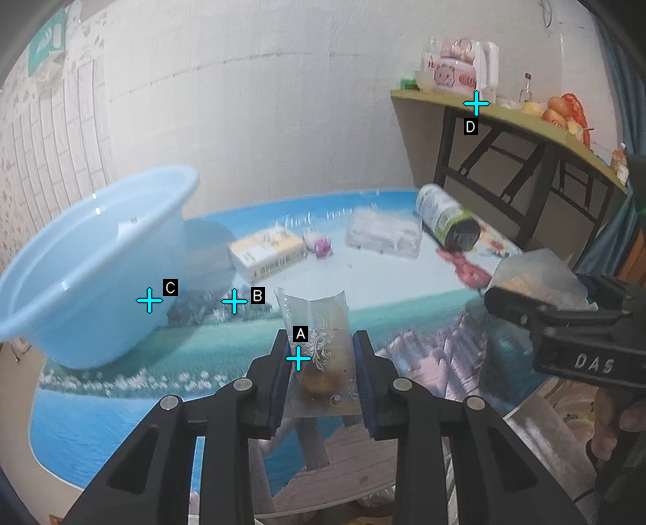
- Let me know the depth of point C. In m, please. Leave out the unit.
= 0.144
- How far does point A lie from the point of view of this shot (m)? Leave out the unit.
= 0.113
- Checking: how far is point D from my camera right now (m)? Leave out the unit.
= 0.336
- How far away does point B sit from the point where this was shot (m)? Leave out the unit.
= 0.198
